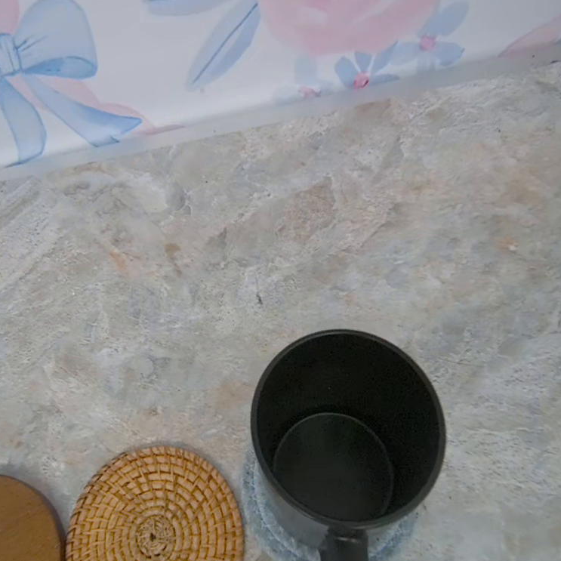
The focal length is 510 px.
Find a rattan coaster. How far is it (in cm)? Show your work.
Pixel: (157, 535)
Edge pixels: (66, 549), (243, 549)
Size in the image = 243 - 66 = 177 px
Real size ≈ 10.4 cm
Distance from the camera = focal length * real size / size in the image = 510 * 10.4 / 177 = 30.0 cm
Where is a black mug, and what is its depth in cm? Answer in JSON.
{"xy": [348, 432], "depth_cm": 30.1}
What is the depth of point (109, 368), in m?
0.355
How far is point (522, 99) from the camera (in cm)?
40.1
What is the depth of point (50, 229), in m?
0.414
